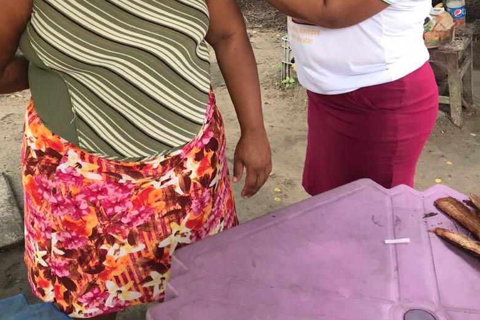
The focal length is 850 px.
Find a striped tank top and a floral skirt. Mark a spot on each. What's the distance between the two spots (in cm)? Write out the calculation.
Striped tank top: at (117, 39), depth ~ 178.0 cm
Floral skirt: at (117, 216), depth ~ 186.5 cm
Gap across the image ~ 38.6 cm
Depth gap = 186.5 - 178.0 = 8.5 cm
Distance = sqrt(gap across the image**2 + depth gap**2) = sqrt(38.6**2 + 8.5**2) = 39.5 cm
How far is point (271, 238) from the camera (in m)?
1.736
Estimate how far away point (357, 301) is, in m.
1.581
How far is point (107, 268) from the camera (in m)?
1.896
